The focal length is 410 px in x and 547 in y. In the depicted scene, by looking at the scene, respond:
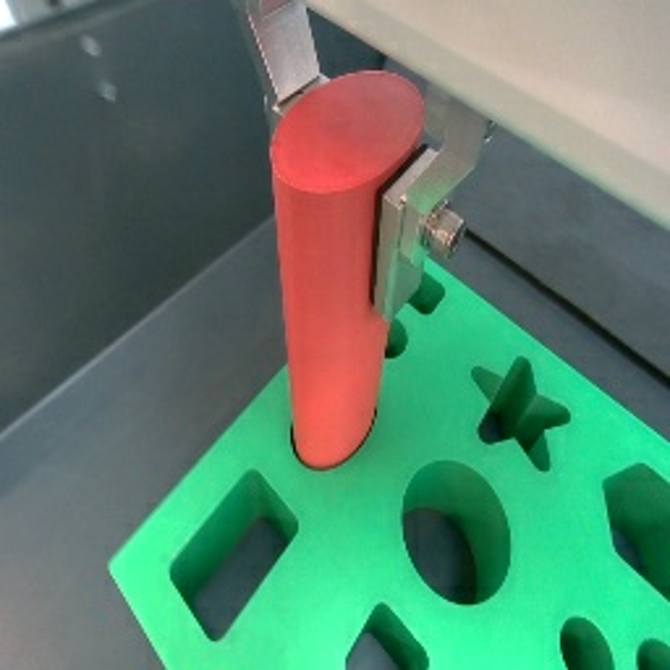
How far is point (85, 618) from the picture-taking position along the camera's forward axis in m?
0.207

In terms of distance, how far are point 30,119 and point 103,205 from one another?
0.167ft

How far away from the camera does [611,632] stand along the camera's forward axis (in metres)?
0.172

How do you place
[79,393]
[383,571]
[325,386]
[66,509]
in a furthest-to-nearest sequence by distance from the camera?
[79,393], [66,509], [383,571], [325,386]

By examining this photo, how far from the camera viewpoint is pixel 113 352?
28.7 centimetres

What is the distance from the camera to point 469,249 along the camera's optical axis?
35.9cm

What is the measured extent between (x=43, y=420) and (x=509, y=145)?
0.383m

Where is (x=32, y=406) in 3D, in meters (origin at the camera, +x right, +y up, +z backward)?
(-0.191, -0.035, -0.262)

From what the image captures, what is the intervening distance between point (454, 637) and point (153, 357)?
0.227 m

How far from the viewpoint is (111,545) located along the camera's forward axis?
0.225m

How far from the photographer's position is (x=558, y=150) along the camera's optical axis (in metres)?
0.072

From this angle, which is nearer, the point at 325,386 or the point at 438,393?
the point at 325,386

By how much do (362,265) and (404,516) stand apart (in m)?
0.154

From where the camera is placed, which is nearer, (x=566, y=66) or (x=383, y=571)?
(x=566, y=66)

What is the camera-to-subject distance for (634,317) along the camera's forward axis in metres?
0.305

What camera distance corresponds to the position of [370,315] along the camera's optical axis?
0.137m

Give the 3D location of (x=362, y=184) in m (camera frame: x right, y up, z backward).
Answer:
(0.009, 0.028, -0.102)

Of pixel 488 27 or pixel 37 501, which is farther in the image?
pixel 37 501

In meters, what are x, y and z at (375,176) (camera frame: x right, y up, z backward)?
(0.012, 0.030, -0.103)

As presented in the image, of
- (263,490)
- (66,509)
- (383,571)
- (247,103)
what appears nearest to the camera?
(383,571)

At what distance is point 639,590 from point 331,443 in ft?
0.480

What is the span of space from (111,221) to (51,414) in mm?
102

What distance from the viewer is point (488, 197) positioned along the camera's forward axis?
0.355m
